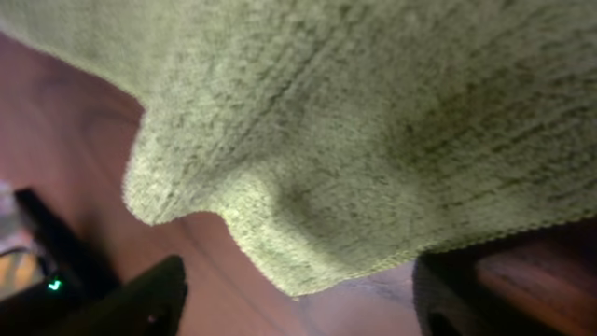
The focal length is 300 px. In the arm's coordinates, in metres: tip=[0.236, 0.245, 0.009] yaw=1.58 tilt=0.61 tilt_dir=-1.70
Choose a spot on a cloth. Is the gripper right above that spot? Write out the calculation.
Cloth: pixel (374, 125)
Where the gripper would land: (317, 256)
Error right in the image ~ 0.014 m
Error up in the image ~ 0.048 m
Image right, in the arm's axes = (cos(yaw), sin(yaw)) = (cos(1.58), sin(1.58)) = (-0.009, 1.000)
Image up, in the arm's axes = (-sin(yaw), cos(yaw)) = (-1.000, -0.009)
Move = error right * image right + error up * image up = 0.014 * (-0.009, 1.000) + 0.048 * (-1.000, -0.009) = (-0.048, 0.014) m
Target = tip + move = (0.236, 0.245) + (-0.048, 0.014) = (0.188, 0.259) m
Distance to move = sqrt((-0.048)**2 + 0.014**2) = 0.050 m
Lined up (within 0.02 m)? 0.050 >= 0.02, so no
